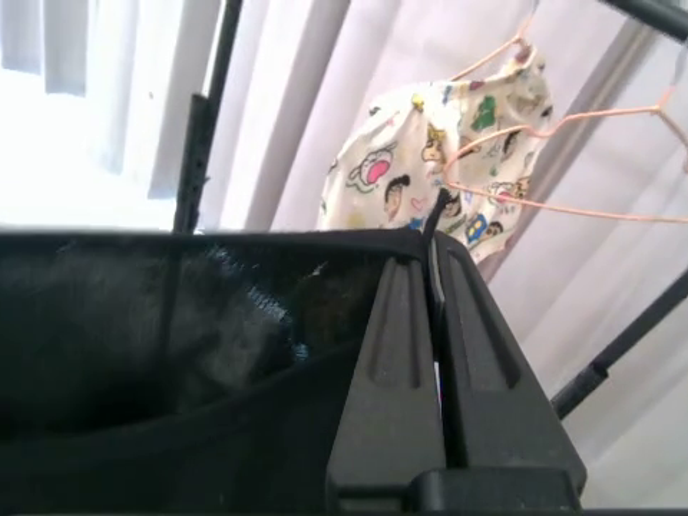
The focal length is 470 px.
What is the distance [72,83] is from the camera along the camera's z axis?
1471 mm

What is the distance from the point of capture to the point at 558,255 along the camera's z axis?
0.862 m

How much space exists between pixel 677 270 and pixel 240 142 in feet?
3.343

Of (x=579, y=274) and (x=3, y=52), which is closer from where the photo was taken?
(x=579, y=274)

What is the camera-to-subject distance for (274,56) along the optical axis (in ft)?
3.547

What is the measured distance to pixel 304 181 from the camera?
1161 millimetres

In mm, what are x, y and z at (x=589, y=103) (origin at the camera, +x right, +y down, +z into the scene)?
(427, -268, 767)

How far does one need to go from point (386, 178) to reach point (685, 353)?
0.690m

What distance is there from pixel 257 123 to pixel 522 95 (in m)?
0.776

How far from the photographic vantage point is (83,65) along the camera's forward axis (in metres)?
1.405

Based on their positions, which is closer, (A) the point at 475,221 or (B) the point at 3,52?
(A) the point at 475,221

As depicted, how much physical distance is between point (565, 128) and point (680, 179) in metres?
0.206

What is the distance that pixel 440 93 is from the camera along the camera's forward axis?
483 mm

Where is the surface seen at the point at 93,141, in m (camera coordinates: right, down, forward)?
(-0.749, -0.352, 1.457)

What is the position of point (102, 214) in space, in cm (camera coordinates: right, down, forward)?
(-73.3, -13.4, 147.7)

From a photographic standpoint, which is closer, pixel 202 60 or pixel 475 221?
pixel 475 221

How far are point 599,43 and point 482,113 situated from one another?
1.179ft

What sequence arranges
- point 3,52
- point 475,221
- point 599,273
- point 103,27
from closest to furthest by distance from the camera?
point 475,221 < point 599,273 < point 103,27 < point 3,52

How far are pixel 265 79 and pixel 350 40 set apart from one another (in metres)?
0.245

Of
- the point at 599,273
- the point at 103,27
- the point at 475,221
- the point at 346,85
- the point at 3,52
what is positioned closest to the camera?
the point at 475,221

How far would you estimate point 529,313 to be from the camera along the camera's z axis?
931mm

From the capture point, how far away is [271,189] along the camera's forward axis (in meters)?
1.264

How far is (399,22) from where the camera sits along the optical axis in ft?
2.922
